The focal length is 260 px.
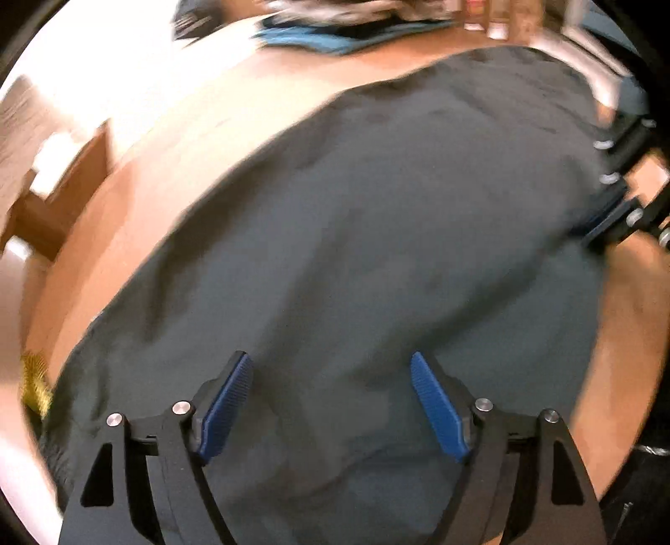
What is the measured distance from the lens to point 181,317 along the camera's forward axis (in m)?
0.14

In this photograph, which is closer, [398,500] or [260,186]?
[398,500]

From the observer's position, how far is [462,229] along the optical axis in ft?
0.39

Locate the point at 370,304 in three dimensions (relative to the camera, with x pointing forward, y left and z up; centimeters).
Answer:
(12.1, -1.9, -0.9)

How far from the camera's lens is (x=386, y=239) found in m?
0.13

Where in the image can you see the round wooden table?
(619,377)

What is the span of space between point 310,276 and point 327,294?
0.01 m

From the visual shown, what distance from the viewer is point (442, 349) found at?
11.1cm

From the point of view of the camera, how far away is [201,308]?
13.5 cm

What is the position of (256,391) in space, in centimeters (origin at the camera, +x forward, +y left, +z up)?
(11.9, 3.8, -5.4)

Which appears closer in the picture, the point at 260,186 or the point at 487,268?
the point at 487,268

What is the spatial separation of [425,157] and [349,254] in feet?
0.26

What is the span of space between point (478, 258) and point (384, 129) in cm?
10.5

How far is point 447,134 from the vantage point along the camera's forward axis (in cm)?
13.9

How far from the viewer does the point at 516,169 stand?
0.408 feet

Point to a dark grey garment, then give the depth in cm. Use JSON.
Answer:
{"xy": [377, 251], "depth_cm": 12.7}

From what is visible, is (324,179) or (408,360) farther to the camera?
(324,179)

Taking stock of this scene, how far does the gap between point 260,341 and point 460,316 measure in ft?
0.32

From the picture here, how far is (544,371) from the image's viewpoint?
94 millimetres
